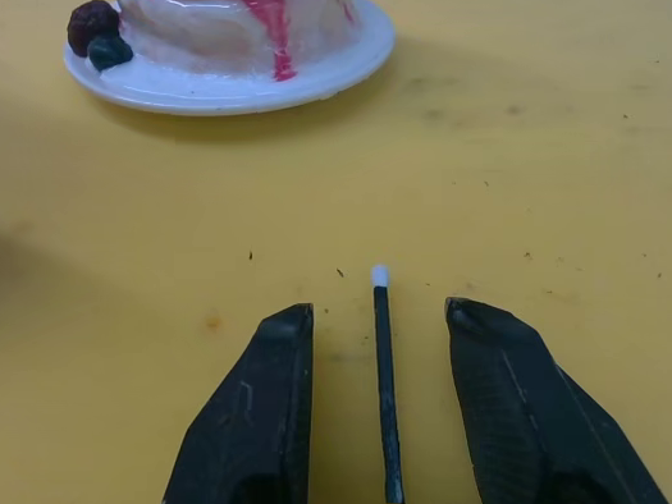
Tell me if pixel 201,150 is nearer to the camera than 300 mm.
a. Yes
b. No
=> a.
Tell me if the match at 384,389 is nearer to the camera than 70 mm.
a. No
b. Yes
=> a.
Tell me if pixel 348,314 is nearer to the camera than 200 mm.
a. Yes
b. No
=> a.
